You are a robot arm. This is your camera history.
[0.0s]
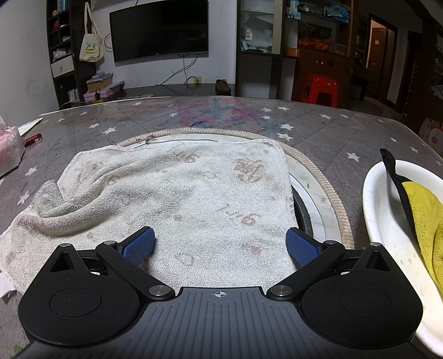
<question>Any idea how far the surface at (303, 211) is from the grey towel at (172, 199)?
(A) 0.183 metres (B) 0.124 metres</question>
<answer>(B) 0.124 metres</answer>
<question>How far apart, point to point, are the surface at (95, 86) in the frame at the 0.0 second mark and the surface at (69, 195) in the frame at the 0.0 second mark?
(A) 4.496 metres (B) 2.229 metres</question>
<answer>(B) 2.229 metres</answer>
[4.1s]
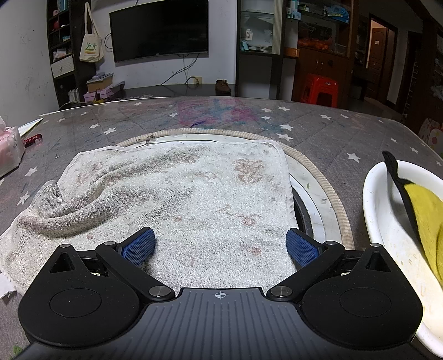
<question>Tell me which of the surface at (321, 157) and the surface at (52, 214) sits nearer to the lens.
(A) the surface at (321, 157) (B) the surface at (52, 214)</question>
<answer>(B) the surface at (52, 214)</answer>
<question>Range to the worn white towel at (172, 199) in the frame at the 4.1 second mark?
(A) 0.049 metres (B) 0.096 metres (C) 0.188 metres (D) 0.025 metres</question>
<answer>(C) 0.188 metres</answer>
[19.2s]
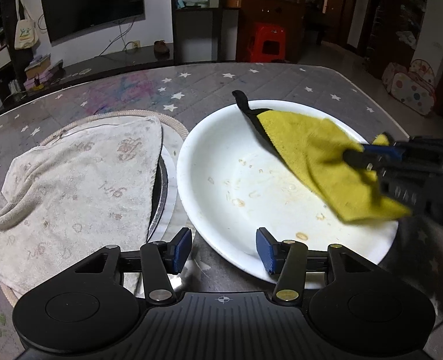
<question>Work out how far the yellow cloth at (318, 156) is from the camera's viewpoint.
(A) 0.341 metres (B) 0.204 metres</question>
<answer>(B) 0.204 metres</answer>
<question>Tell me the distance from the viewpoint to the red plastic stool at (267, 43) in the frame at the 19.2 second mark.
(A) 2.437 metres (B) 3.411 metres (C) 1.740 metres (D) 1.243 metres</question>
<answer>(C) 1.740 metres</answer>
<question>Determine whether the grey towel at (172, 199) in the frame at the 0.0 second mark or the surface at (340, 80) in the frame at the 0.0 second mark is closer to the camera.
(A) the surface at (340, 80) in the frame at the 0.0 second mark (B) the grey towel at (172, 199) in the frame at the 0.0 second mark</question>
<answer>(B) the grey towel at (172, 199) in the frame at the 0.0 second mark</answer>
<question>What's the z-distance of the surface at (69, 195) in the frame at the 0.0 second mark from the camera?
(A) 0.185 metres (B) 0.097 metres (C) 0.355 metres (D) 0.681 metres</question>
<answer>(A) 0.185 metres</answer>
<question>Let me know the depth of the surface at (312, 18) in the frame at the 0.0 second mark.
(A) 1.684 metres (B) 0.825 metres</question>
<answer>(A) 1.684 metres</answer>
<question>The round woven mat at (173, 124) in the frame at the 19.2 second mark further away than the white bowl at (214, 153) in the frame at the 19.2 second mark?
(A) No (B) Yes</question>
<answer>(B) Yes</answer>
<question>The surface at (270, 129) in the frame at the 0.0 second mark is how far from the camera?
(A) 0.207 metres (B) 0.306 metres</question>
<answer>(B) 0.306 metres</answer>
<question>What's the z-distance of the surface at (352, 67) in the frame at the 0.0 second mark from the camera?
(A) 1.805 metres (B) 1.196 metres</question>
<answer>(A) 1.805 metres</answer>
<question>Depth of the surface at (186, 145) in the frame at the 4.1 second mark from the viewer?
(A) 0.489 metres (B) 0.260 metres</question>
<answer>(B) 0.260 metres</answer>
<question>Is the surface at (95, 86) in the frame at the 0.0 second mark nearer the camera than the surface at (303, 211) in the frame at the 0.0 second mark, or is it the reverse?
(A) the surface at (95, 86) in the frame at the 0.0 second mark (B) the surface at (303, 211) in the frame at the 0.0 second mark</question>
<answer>(B) the surface at (303, 211) in the frame at the 0.0 second mark</answer>
